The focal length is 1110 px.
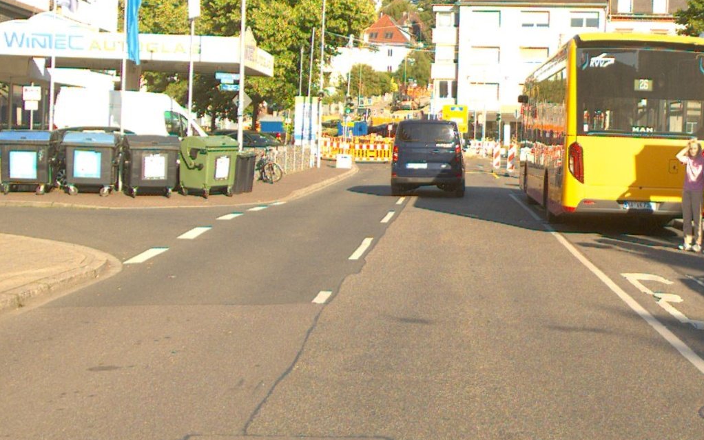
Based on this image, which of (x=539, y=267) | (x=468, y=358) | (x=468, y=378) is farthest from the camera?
(x=539, y=267)

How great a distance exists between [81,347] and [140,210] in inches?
632

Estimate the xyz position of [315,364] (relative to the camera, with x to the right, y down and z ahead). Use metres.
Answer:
(-0.25, 0.96, 7.99)

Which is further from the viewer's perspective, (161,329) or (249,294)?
(249,294)

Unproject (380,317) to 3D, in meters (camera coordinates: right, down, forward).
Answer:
(0.26, 0.82, 10.00)

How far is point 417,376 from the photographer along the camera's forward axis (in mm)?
7468

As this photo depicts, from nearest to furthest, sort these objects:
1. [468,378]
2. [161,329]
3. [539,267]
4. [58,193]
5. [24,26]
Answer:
[468,378] < [161,329] < [539,267] < [58,193] < [24,26]

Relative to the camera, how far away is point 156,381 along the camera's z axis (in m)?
7.45

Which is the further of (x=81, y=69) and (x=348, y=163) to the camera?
(x=348, y=163)

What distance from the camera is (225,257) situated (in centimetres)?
1520

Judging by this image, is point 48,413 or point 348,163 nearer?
point 48,413

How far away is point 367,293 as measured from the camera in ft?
37.7

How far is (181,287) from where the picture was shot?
486 inches

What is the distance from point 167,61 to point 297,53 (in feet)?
82.1

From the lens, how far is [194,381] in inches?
290

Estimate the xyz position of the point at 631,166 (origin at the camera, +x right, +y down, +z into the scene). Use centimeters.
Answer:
(460, -83, 1799)

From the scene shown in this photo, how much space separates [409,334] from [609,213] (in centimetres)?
1016

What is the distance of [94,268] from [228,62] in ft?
79.3

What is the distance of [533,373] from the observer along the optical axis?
24.7ft

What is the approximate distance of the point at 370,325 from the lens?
377 inches

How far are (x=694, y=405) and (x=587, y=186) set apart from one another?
39.8 ft

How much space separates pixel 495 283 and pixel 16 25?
2910 cm

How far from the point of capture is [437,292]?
458 inches
